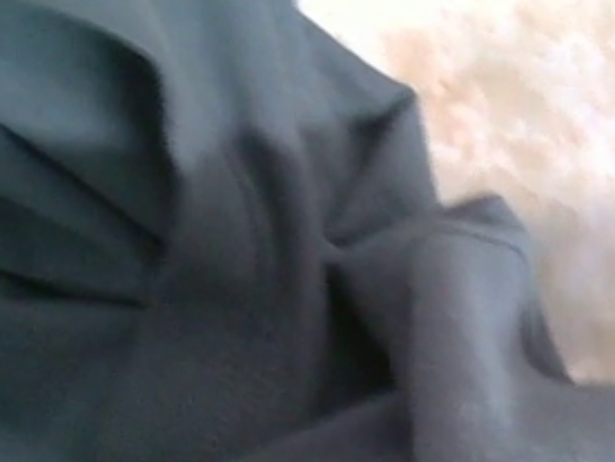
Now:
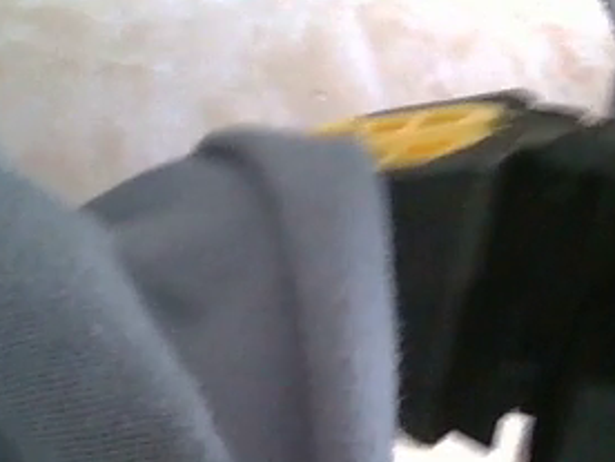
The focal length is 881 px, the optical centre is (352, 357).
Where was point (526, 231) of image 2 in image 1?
out of view
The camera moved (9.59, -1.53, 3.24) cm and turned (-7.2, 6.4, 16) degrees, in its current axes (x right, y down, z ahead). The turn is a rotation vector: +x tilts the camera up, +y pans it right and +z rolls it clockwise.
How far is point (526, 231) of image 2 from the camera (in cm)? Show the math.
Same point in image 1: out of view, so can't triangulate
Depth ~ 14.8 cm
